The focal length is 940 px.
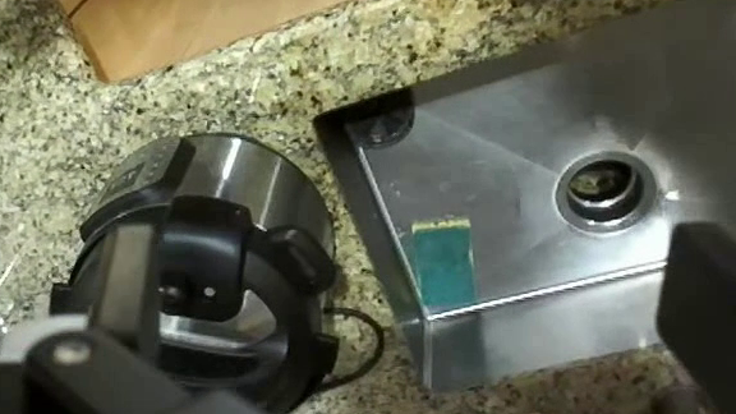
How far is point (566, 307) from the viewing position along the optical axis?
1199 millimetres

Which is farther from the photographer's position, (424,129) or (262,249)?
(424,129)

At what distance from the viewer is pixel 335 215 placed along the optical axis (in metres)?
1.01

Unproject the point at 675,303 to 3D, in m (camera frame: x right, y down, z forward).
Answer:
(0.051, 0.016, 0.168)

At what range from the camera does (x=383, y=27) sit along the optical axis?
2.941 ft

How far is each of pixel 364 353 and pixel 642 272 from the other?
1.190ft

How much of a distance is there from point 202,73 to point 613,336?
0.56 meters

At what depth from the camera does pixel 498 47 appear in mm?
905

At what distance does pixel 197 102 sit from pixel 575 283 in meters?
0.55

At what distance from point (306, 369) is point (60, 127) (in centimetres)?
38.0

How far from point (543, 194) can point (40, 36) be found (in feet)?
2.03

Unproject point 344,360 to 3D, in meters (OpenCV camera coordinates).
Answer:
(-0.030, 0.180, 1.107)

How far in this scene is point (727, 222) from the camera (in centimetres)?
118.2

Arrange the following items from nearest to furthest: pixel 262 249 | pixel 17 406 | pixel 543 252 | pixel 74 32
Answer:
pixel 17 406, pixel 262 249, pixel 74 32, pixel 543 252

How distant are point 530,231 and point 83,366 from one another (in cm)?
111.1

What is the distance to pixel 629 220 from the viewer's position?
118.6 cm

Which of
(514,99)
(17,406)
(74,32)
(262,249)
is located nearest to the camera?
(17,406)

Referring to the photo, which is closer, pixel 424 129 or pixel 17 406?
pixel 17 406

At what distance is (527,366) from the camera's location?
113.3 cm

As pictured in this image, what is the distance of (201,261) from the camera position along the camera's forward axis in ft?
2.45

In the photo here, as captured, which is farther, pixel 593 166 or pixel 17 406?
pixel 593 166

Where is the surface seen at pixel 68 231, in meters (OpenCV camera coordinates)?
(-0.337, 0.029, 1.023)

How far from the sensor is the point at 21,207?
1009 mm
